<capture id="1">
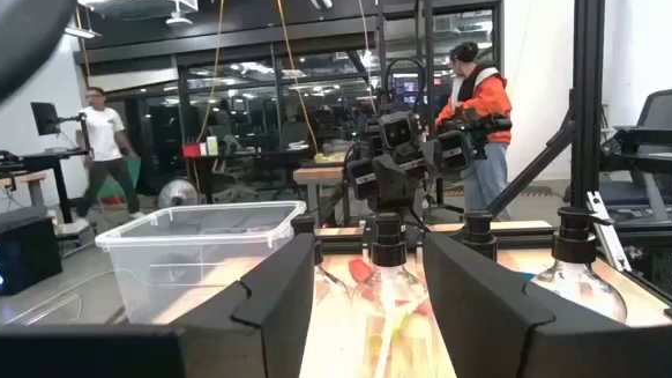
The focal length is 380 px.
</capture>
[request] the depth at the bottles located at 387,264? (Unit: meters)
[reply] 0.31 meters
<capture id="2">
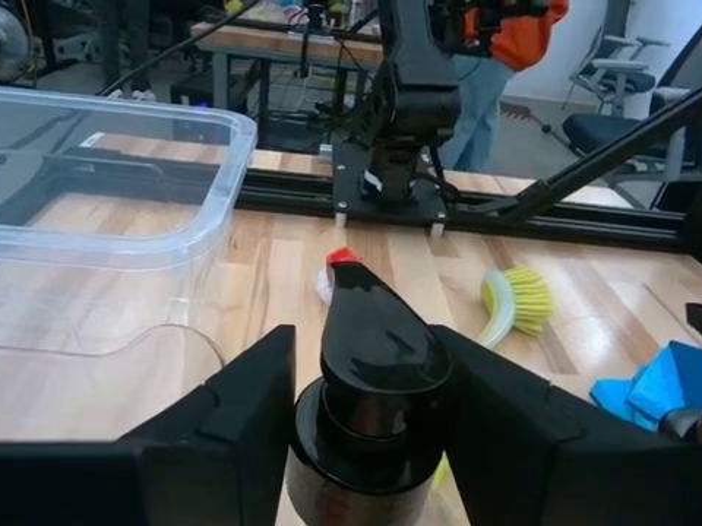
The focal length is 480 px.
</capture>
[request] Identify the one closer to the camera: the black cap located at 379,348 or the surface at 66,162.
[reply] the black cap located at 379,348
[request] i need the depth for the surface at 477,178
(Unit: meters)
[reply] 0.68 meters
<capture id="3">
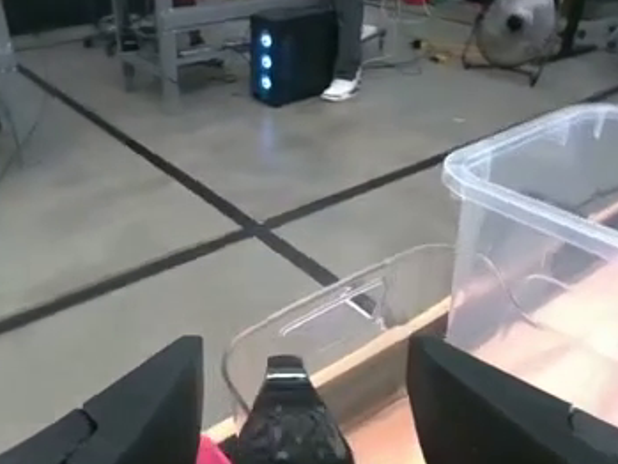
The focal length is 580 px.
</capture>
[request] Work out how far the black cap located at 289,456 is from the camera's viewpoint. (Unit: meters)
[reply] 0.10 meters
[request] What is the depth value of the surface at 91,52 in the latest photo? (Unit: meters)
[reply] 4.38 meters
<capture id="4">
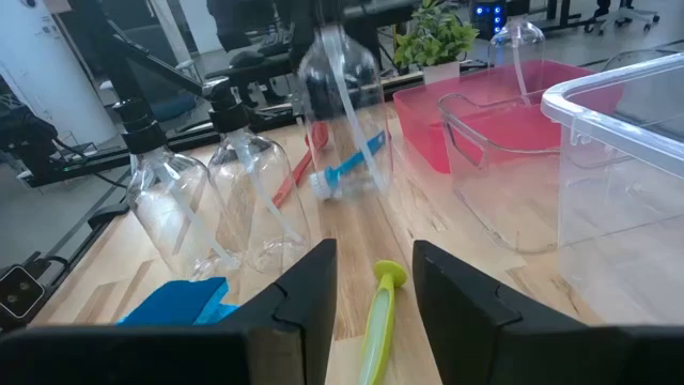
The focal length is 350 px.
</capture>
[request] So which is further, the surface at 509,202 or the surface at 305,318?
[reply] the surface at 509,202
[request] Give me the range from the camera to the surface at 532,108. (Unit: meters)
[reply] 0.44 meters
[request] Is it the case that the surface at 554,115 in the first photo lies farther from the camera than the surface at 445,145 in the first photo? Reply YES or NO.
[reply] YES
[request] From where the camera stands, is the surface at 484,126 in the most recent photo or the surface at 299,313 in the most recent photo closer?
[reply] the surface at 299,313 in the most recent photo
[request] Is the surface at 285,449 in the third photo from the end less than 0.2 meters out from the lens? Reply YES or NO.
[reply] YES
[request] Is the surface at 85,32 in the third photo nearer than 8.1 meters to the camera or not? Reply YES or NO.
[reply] YES
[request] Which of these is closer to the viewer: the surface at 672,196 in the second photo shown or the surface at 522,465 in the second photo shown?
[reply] the surface at 522,465 in the second photo shown
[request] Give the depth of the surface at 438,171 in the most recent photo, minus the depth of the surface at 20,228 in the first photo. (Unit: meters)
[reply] -2.32 meters
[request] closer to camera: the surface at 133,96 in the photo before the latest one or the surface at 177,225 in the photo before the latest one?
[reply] the surface at 177,225 in the photo before the latest one
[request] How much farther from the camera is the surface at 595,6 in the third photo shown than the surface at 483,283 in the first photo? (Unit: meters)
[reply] 4.27 meters
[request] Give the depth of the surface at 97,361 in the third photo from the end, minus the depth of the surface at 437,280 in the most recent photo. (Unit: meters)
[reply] 0.13 meters
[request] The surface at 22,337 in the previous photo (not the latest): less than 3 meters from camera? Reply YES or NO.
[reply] YES
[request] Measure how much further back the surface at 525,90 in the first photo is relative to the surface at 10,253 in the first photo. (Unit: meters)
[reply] 1.21 meters
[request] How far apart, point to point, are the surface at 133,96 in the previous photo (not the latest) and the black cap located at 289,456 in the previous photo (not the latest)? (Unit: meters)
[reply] 3.66 meters
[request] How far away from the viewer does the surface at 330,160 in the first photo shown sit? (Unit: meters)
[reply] 2.28 meters
